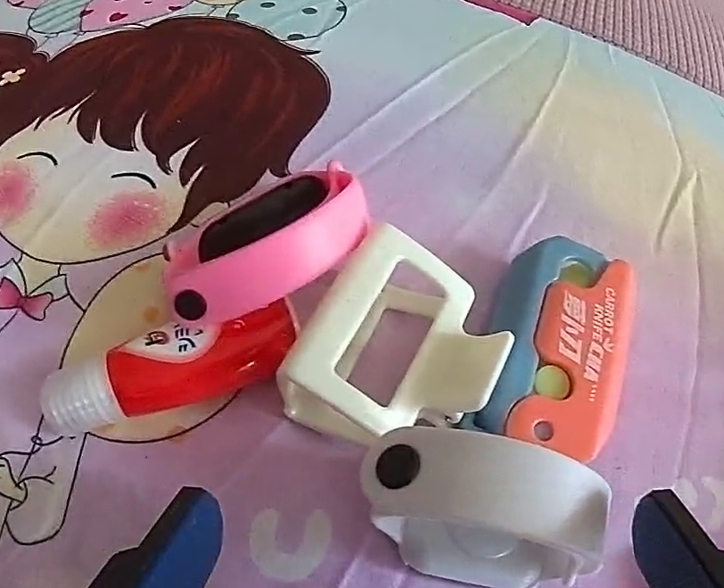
Check which of the point at <73, 220> and the point at <414, 384> is farther from the camera.
the point at <73, 220>
The point at <414, 384> and the point at <440, 324>: distance, in centimeters?
1.8cm
Which has the larger depth value, the point at <386, 151> or the point at <350, 238>?
the point at <386, 151>
Find the real distance, not the image one, between the point at <73, 220> and the point at <350, 238>. Answer in centimeters.
10.4cm
What depth does the camera see the point at <657, 23> at, in centimeters?
32.9cm
camera-to-point at <495, 151> minus camera-to-point at <440, 324>, in centimeters?
6.3cm
Give an estimate of the distance between the point at <657, 23> and the point at <495, 151>. Answer in centimeters.
25.5cm
